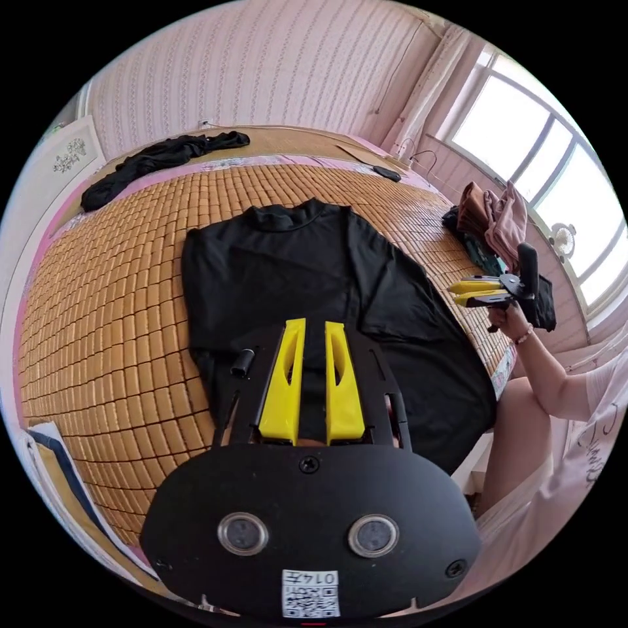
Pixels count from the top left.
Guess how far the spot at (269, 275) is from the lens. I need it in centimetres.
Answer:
Approximately 29.0 centimetres.
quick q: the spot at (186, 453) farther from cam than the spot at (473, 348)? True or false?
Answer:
false
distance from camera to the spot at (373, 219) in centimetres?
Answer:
The spot at (373, 219) sits about 46.1 centimetres away.
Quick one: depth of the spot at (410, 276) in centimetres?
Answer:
37.3 centimetres.
